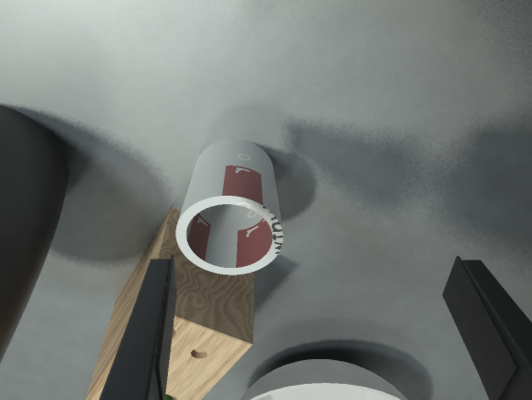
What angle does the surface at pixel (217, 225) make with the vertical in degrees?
4 deg
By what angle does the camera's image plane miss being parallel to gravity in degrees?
51 deg
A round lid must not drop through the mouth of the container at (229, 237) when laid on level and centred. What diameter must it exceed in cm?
4 cm
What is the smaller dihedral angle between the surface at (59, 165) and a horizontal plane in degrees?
80 deg
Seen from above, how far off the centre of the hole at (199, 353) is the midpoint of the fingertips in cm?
11 cm
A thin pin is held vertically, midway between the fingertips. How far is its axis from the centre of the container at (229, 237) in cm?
5 cm
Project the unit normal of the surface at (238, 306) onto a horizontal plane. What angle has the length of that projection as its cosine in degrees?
0 deg
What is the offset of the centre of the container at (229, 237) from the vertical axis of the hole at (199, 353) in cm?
6 cm
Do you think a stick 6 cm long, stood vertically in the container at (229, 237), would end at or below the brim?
No
